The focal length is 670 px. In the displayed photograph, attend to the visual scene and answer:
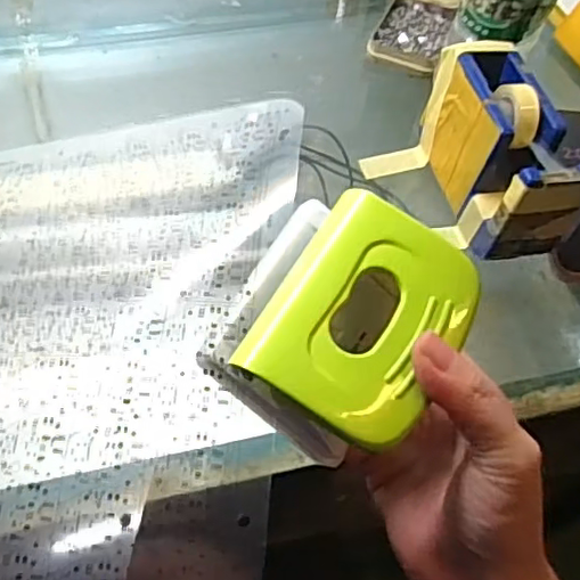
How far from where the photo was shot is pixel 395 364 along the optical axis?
267 mm

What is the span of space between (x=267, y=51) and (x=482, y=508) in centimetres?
72.0

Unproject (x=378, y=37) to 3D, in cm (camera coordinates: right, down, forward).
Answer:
(7.4, -22.0, 59.5)

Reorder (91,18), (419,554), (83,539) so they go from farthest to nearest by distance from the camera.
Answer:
(91,18)
(419,554)
(83,539)

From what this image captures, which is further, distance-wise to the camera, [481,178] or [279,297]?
[481,178]

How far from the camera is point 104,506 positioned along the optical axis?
0.868 ft

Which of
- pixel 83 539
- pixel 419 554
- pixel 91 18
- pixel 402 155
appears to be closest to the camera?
pixel 83 539

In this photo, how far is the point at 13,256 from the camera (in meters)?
0.341

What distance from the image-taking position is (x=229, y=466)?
36.5cm

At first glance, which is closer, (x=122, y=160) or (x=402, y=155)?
(x=122, y=160)

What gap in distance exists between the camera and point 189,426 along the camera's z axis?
275 mm

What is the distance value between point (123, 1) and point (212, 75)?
0.147 metres

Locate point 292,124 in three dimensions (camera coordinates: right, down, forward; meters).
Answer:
(0.000, -0.081, 0.332)

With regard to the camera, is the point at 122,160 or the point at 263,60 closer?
the point at 122,160

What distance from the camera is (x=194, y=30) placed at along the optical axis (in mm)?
863

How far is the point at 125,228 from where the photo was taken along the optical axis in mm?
322

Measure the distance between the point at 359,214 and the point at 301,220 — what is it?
33mm

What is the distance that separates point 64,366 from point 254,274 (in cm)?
9.3

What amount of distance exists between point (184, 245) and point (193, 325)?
42 millimetres

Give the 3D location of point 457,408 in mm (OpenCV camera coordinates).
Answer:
(62, 45, 263)

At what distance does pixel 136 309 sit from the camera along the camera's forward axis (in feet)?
0.958

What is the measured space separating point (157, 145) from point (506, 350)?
1.332ft

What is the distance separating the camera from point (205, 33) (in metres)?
0.863
